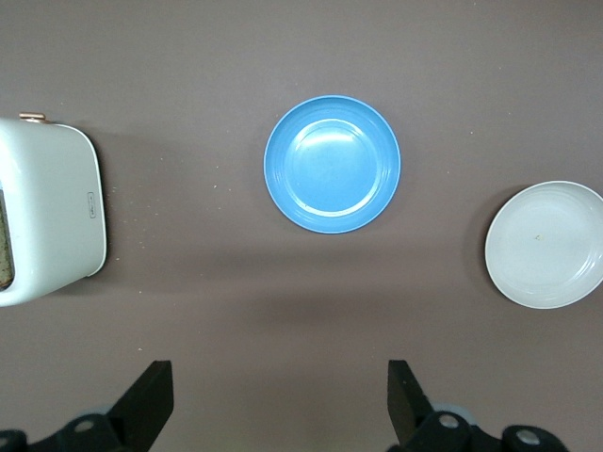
Along the camera's viewing axis, pixel <217, 214> is 57 centimetres out.
Of the two, pixel <63, 431> and pixel <122, 269>, the one nearest the camera is pixel <63, 431>.
The z-distance from the camera to pixel <360, 305> is 59 centimetres.
Pixel <175, 403> has a depth from the camera of 62 centimetres.
The estimated depth of pixel <420, 377> from the camera is 61 centimetres.
The distance between the camera and pixel <20, 327> comes out to 61 centimetres.
